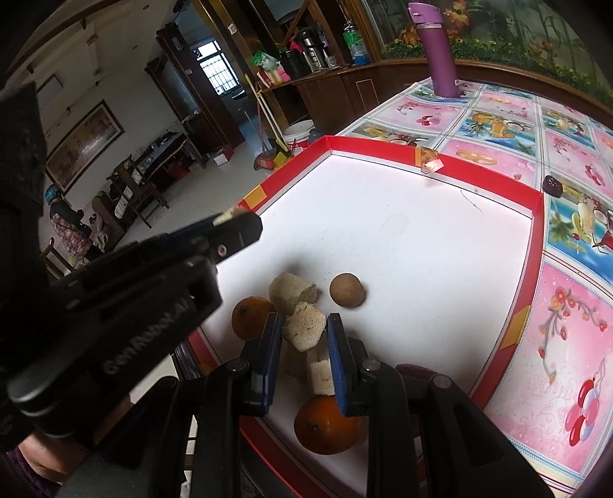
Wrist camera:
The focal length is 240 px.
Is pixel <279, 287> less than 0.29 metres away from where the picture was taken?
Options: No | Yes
Yes

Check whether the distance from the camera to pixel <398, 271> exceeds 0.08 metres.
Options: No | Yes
Yes

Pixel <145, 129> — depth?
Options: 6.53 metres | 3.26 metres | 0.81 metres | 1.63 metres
3.26 metres

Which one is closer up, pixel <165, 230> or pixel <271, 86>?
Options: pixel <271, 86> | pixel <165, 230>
pixel <271, 86>

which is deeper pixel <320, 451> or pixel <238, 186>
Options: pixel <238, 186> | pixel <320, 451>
pixel <238, 186>

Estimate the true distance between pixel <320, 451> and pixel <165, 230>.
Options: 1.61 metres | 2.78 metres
2.78 metres

